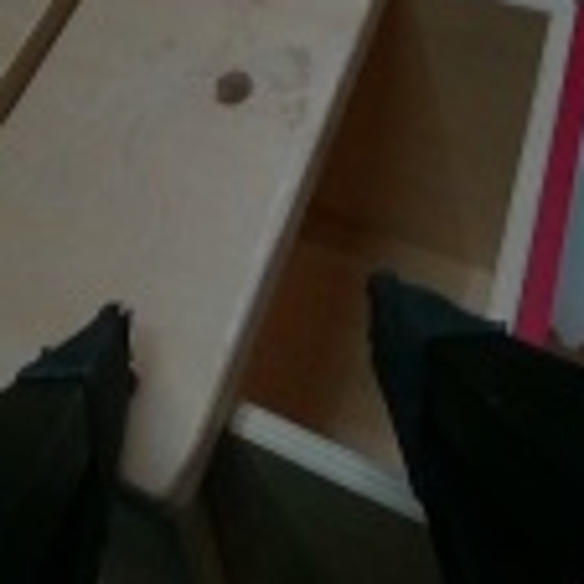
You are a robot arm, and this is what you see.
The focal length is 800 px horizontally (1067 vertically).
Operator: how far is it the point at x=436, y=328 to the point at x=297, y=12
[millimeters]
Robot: Looks like 75 millimeters.
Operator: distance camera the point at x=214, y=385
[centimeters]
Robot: The depth is 13.6 centimeters.
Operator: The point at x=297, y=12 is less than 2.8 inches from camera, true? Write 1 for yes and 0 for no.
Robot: 0
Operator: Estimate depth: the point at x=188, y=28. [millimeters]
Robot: Maybe 175 millimeters.
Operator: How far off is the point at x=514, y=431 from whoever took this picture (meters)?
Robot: Looks like 0.095 meters.
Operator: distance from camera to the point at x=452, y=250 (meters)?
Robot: It's about 0.243 meters away.
